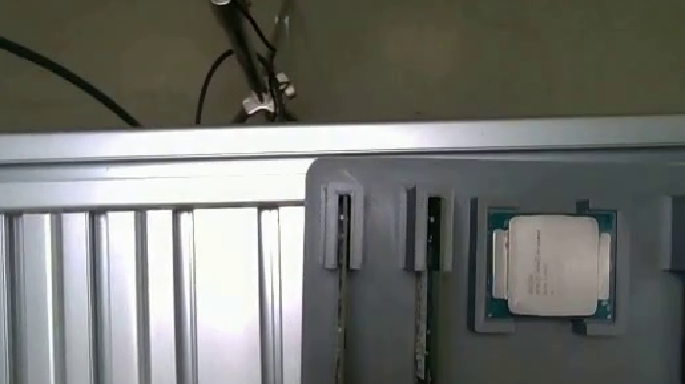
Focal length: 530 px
Suppose the image is mirrored across its horizontal midline. Is the CPU chip at pixel (549,267) then right or left of centre?
Answer:
right
Laying a cloth over one half of the frame, left or right, which half leaves the CPU chip at pixel (549,267) uncovered?
Answer:
left
